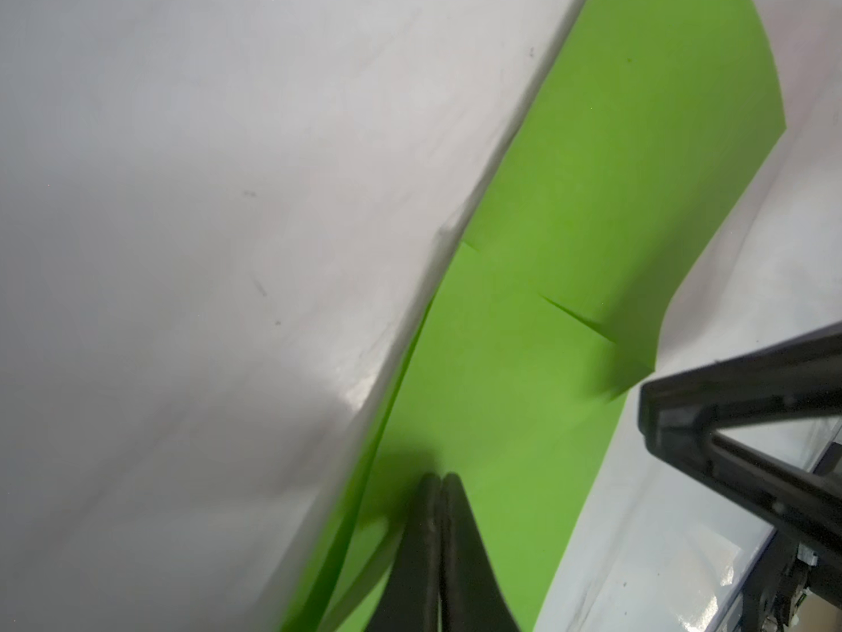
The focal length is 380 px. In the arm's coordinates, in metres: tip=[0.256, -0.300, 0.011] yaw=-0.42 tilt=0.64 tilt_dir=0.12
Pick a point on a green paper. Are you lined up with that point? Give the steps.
Green paper: at (649, 133)
Where the gripper would land if lowered straight down: (427, 492)
Gap right in the picture ≈ 0.077 m
Gap up in the picture ≈ 0.089 m
Picture right, in the arm's axes = (cos(yaw), sin(yaw)) = (cos(-0.42), sin(-0.42)) = (0.913, -0.408)
Picture up, in the arm's axes = (-sin(yaw), cos(yaw)) = (0.408, 0.913)
Move = gap right · picture right + gap up · picture up = 0.077 · (0.913, -0.408) + 0.089 · (0.408, 0.913) = (0.107, 0.050) m
Goal = tip + move = (0.256, -0.300) + (0.107, 0.050) = (0.363, -0.250) m
Length of the move = √(0.107² + 0.050²) = 0.118 m
Lined up (within 0.02 m)? 0.118 ≥ 0.02, so no
